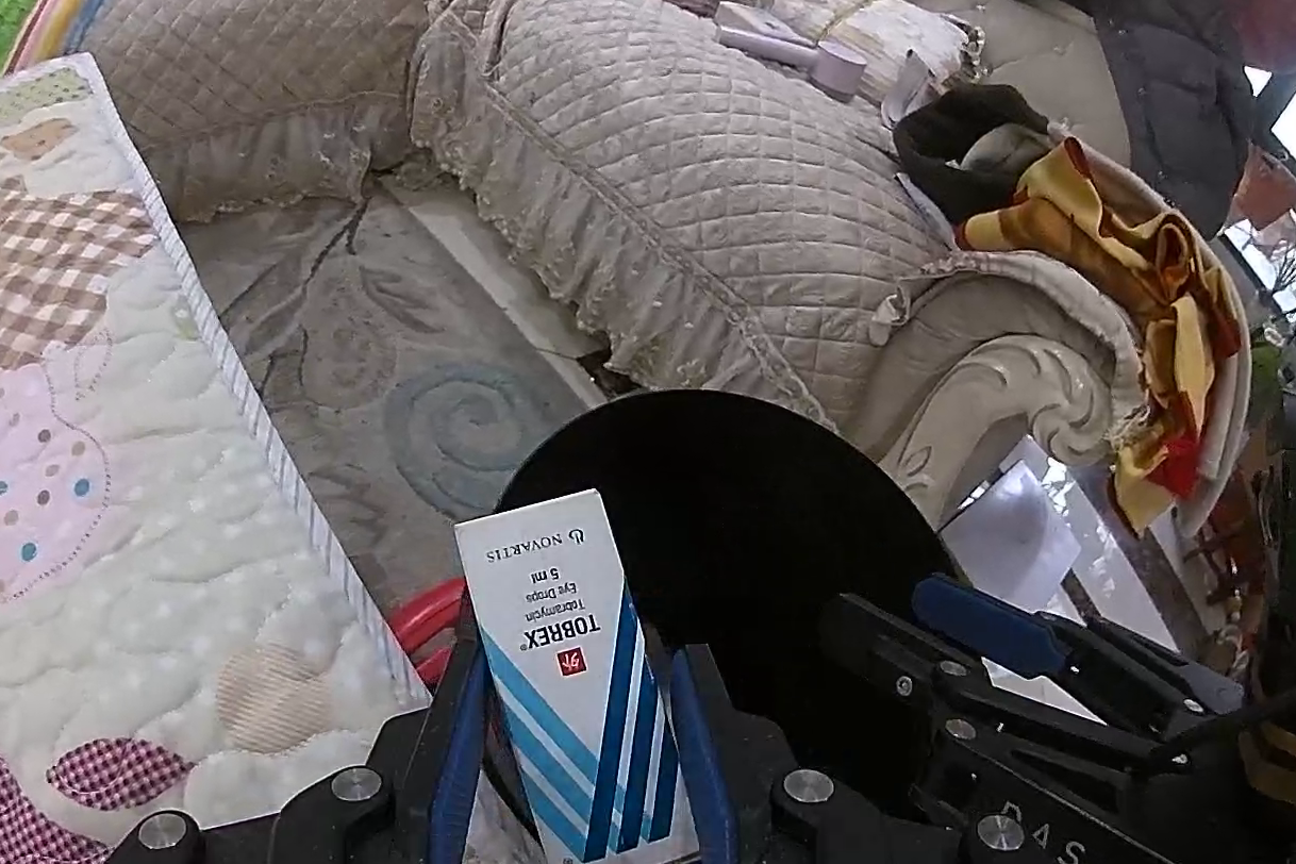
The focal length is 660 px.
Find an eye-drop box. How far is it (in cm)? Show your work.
Position in the image: (561, 627)
Edge pixels: (502, 713), (651, 667)
Apparent size = sqrt((651 - 502)**2 + (713 - 667)**2) = 156 px
Physical size ~ 2.7 cm
Depth = focal length * physical size / apparent size = 660 * 2.7 / 156 = 11.4 cm
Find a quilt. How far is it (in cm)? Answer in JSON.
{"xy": [46, 593], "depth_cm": 13.4}
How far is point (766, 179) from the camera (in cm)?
58.2
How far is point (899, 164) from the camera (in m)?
0.631
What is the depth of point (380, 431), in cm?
76.6
